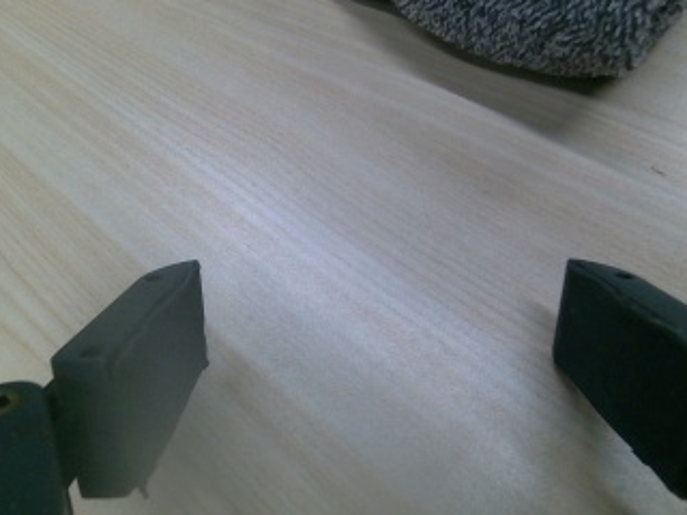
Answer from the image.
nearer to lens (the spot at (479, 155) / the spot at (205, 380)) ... spot at (205, 380)
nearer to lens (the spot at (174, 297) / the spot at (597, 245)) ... spot at (174, 297)
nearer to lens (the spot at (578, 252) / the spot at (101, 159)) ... spot at (578, 252)
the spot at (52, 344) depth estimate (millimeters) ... 114
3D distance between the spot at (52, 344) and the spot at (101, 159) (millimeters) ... 59
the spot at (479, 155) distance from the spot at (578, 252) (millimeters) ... 37
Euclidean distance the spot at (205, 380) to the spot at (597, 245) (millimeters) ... 99
